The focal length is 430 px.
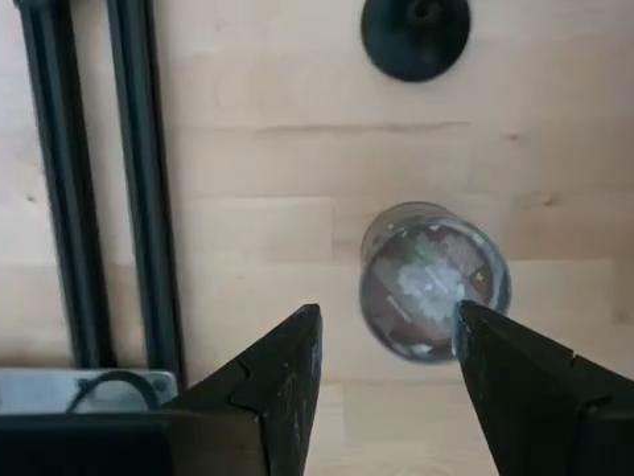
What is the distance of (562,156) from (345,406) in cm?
23.3

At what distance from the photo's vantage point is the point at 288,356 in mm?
75

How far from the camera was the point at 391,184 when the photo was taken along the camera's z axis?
0.28 m

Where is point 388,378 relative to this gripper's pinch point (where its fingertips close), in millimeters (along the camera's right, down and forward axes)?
(36, 84, 203)

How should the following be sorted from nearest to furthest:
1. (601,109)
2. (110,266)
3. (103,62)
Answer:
(601,109) → (103,62) → (110,266)

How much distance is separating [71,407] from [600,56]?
1.396 ft

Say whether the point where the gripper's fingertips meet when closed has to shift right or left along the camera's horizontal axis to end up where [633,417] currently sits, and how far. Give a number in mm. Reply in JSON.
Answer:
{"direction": "right", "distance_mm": 21}

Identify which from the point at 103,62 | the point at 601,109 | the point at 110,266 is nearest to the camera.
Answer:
the point at 601,109

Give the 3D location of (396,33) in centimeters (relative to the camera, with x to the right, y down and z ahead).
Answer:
(4.9, -12.5, 25.9)

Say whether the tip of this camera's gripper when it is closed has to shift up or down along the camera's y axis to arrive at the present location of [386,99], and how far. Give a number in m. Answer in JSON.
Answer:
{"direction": "up", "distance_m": 0.109}

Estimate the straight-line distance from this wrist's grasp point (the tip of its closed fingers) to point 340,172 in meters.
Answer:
0.19

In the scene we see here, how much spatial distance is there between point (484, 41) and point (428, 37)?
37mm

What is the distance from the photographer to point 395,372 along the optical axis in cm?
31.0

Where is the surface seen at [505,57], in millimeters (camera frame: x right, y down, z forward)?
(117, -113, 259)

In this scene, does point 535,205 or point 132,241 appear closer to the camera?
point 535,205

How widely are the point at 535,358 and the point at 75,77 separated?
317 millimetres

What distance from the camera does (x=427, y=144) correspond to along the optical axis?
0.905ft

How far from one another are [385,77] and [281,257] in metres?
0.14

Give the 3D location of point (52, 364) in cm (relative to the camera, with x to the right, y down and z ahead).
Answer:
(-19.8, 9.5, 33.0)

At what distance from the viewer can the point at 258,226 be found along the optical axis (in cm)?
30.2

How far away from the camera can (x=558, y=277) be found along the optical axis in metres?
0.28

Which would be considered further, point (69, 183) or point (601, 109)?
point (69, 183)

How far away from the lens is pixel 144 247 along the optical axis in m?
0.30

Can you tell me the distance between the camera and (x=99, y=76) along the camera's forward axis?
28.9 cm

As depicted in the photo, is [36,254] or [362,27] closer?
[362,27]

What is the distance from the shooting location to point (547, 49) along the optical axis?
0.26 m

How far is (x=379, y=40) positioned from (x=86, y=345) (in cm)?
29.3
